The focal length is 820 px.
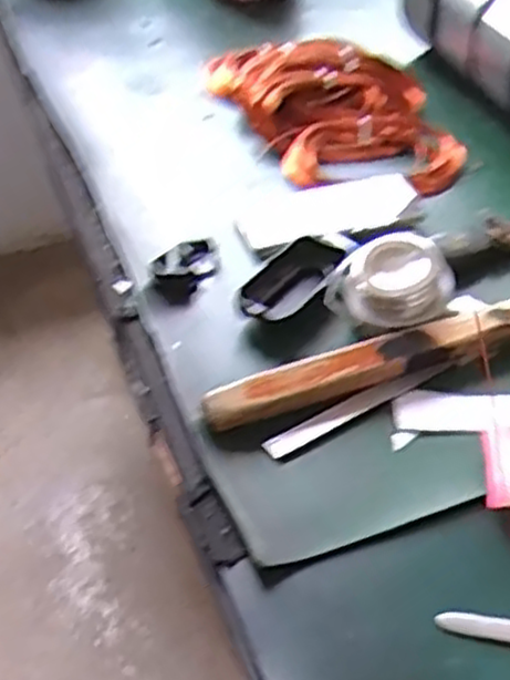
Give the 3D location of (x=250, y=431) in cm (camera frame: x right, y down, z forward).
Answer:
(-0.3, 6.3, 56.0)

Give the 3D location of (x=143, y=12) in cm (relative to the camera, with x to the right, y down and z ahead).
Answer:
(-14.9, -43.8, 114.8)

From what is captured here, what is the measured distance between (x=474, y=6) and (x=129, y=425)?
102.4 cm

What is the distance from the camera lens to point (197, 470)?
544 mm

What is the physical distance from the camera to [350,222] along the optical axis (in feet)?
2.460

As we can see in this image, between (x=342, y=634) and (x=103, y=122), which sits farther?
(x=103, y=122)

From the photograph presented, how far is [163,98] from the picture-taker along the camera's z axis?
3.226 ft

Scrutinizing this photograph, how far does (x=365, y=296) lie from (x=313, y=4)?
2.492ft

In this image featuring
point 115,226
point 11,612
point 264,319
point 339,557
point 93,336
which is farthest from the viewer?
point 93,336

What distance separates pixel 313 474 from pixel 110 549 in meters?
0.983

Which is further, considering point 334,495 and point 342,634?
point 334,495

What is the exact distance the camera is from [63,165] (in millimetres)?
900

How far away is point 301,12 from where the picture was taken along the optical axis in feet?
4.048

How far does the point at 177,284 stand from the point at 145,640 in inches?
30.96

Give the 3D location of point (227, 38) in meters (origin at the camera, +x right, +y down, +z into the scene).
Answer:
(-0.038, -0.422, 1.190)

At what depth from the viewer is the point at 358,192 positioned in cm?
77.3

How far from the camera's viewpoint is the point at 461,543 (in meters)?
0.500

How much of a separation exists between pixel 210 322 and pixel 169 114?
39.1cm

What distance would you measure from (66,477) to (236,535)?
42.97 inches

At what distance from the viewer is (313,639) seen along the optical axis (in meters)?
0.449

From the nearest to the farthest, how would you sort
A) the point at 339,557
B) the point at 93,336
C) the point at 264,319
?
the point at 339,557 < the point at 264,319 < the point at 93,336

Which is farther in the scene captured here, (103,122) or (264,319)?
(103,122)

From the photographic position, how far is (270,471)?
54.6 cm
